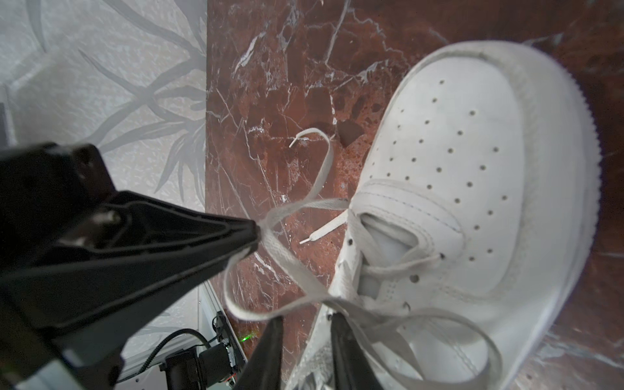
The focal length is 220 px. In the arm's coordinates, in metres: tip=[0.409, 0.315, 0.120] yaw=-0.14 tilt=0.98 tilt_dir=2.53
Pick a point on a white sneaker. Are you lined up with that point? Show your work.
White sneaker: at (471, 214)
Going straight down, the gripper lands at: (335, 304)
Gap right in the picture ≈ 0.045 m
Gap up in the picture ≈ 0.045 m
Picture right, in the arm's axes = (cos(yaw), sin(yaw)) = (cos(-0.14), sin(-0.14)) = (0.990, -0.140)
Picture up, in the arm's axes = (-sin(yaw), cos(yaw)) = (0.140, 0.990)
Move = gap right * picture right + gap up * picture up = 0.045 * (0.990, -0.140) + 0.045 * (0.140, 0.990) = (0.051, 0.038) m
Target = tip + move = (0.409, 0.315) + (0.051, 0.038) = (0.460, 0.353) m
Distance to move = sqrt(0.051^2 + 0.038^2) = 0.064 m
Lined up (within 0.02 m)? 0.064 >= 0.02, so no
